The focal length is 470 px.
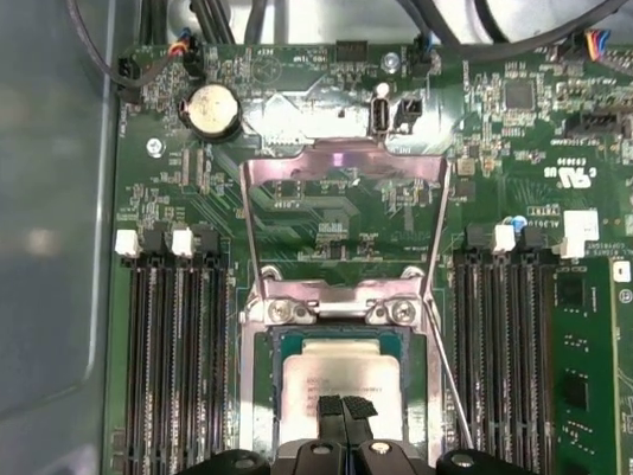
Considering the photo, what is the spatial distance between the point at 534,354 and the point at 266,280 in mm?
105

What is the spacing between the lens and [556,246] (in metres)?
0.169

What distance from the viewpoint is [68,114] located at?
15.9cm

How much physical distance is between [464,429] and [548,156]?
11.1 centimetres

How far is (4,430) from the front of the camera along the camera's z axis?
127mm

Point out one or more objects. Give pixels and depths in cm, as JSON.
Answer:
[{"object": "cpu", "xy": [340, 363], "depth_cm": 17.2}, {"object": "green circuit board", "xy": [494, 174], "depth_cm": 18.6}]

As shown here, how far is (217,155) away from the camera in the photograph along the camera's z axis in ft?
0.618

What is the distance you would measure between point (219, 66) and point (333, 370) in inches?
5.07

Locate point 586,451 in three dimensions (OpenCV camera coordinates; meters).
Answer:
(0.089, 0.071, 0.154)

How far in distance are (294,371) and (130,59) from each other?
0.136 meters

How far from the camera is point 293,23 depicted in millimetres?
209

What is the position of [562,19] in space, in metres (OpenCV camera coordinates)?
(0.109, -0.096, 0.206)

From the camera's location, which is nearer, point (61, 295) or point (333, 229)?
point (61, 295)

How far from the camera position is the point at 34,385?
14.0 centimetres

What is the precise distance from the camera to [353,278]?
183 mm

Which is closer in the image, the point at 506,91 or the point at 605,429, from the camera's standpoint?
the point at 605,429

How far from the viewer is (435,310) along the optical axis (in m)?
0.180
